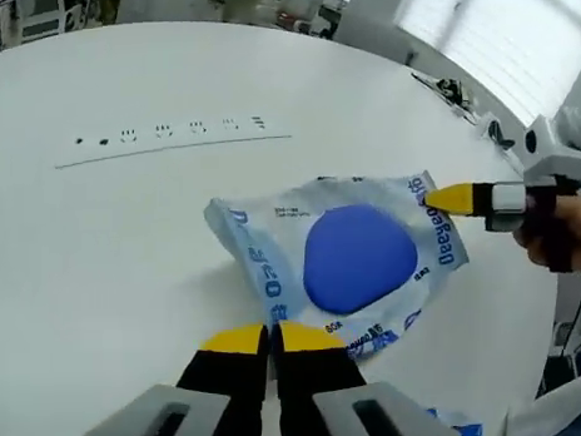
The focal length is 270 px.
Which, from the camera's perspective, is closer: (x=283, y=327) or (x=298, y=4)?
(x=283, y=327)

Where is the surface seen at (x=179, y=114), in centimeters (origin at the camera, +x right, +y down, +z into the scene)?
(-13.7, -12.8, 29.0)

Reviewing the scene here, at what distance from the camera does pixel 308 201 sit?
7.09 inches

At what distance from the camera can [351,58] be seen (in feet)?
2.522

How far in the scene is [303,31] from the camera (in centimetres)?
206.0

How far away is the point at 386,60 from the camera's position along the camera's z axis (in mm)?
1013

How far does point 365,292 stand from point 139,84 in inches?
15.33

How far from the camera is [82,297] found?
0.453 ft

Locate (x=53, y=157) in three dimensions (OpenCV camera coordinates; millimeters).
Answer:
(-249, -61, 188)

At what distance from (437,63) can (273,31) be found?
1842 millimetres

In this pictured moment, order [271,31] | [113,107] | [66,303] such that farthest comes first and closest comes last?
[271,31] → [113,107] → [66,303]

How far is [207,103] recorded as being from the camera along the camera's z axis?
32.1 centimetres

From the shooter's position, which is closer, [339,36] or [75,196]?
[75,196]

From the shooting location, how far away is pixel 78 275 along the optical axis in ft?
0.476

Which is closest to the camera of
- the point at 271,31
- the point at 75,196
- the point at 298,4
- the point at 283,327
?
the point at 283,327

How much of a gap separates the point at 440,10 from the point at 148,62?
2.473 meters

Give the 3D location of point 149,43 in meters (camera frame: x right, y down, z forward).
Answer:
(-0.296, -0.373, 0.413)

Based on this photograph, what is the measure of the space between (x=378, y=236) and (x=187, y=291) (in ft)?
0.477

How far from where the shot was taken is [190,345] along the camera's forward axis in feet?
0.502

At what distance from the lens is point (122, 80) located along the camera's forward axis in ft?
0.987

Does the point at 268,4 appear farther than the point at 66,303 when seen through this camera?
Yes

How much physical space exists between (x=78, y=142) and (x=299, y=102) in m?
0.334

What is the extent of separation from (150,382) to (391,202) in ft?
0.744
